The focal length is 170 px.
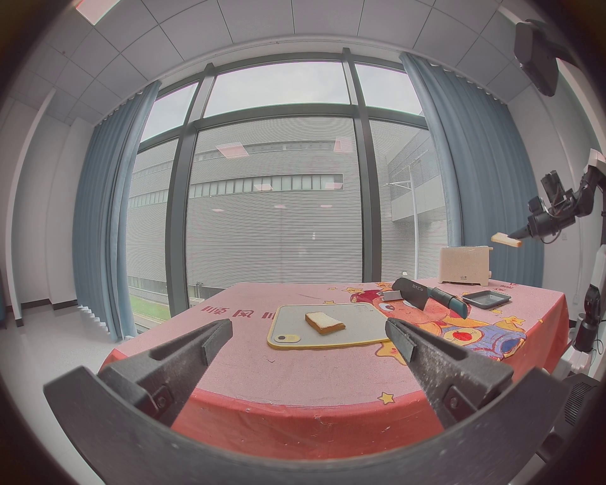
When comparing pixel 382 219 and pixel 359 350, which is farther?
pixel 382 219

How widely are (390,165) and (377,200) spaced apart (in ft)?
1.12

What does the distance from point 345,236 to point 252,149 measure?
0.95 m

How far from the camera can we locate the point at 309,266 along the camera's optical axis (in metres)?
1.11

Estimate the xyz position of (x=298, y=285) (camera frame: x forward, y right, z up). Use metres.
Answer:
(0.680, -0.018, -0.183)

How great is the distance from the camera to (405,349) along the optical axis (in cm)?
7.2

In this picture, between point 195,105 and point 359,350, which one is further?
point 195,105

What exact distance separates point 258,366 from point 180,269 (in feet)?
4.25

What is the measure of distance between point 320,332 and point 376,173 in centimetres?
104.0

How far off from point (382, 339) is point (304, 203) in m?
0.98

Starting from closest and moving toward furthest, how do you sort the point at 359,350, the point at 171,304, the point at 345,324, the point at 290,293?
1. the point at 359,350
2. the point at 345,324
3. the point at 290,293
4. the point at 171,304

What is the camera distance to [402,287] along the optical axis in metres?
0.45

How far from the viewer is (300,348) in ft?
0.81

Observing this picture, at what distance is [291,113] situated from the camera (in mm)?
1087

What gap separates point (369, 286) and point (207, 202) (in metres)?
1.24

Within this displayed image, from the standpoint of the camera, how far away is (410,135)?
104.6cm

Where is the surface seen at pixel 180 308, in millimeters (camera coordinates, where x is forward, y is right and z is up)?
(1073, -969, -530)

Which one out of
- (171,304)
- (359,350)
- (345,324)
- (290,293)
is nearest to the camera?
(359,350)

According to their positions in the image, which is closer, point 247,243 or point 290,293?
point 290,293

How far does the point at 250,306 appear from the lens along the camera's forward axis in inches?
17.26

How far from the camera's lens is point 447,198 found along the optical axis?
3.032 feet

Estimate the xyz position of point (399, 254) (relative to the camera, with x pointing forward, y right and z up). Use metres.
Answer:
(1.040, 0.660, -0.087)

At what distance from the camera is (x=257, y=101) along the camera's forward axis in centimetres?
114.5
